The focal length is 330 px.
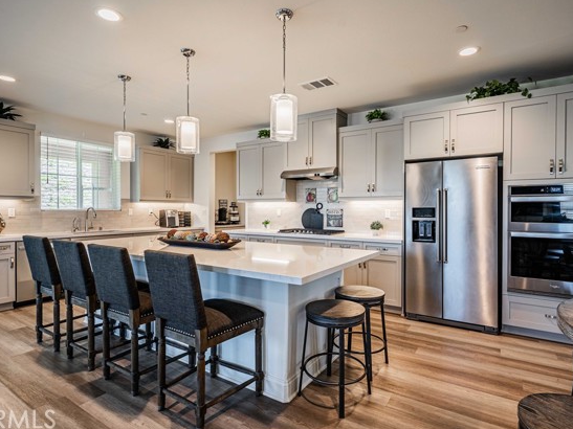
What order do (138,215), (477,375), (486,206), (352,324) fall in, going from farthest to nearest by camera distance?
(138,215)
(486,206)
(477,375)
(352,324)

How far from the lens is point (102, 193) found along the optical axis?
5.66 meters

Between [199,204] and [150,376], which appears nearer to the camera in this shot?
[150,376]

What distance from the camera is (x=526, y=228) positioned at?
3.09 metres

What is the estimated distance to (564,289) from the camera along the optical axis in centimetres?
293

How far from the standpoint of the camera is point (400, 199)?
168 inches

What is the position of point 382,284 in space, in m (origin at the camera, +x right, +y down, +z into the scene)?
(1.17, 0.84, 3.95)

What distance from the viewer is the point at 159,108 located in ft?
15.0

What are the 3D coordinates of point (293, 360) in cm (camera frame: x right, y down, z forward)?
(5, 97, 221)

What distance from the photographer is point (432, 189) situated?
140 inches

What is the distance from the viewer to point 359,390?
7.41 feet

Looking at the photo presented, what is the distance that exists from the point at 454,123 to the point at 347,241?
5.93ft

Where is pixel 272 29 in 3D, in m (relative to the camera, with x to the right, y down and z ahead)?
(-0.10, -1.43, 2.54)

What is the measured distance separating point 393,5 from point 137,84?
111 inches

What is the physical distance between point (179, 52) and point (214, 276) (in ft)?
6.52

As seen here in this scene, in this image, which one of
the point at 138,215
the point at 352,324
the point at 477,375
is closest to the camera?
the point at 352,324

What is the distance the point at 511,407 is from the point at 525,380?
451 millimetres

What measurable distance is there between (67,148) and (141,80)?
2471 mm

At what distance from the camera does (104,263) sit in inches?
87.8

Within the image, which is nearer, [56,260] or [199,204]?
[56,260]

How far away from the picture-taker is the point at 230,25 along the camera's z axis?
2486 millimetres

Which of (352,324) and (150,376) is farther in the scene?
(150,376)

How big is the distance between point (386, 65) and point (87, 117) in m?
4.41
